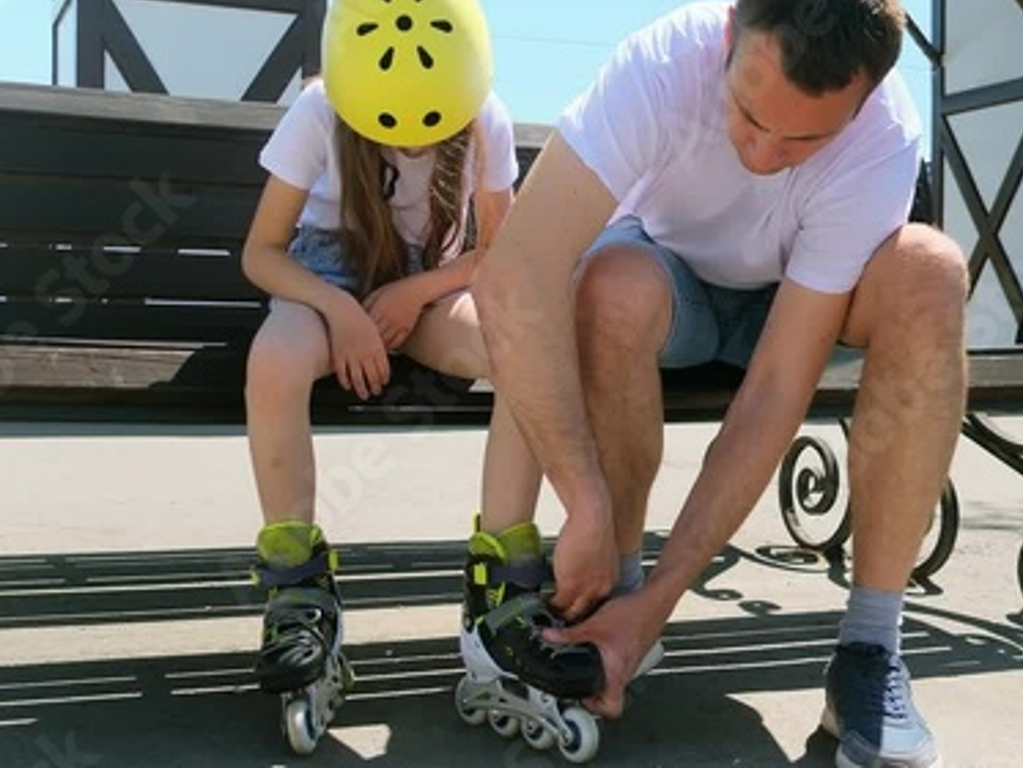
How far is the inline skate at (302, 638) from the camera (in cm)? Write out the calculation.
Edge pixels: (278, 522), (312, 752)
True size ≈ 34.3 cm
Size in pixels = √((312 − 278)² + (752 − 522)²) = 232 px
Focal length ≈ 1320 px
Distance from the camera = focal length × true size ÷ size in pixels = 1320 × 34.3 ÷ 232 = 195.2 cm
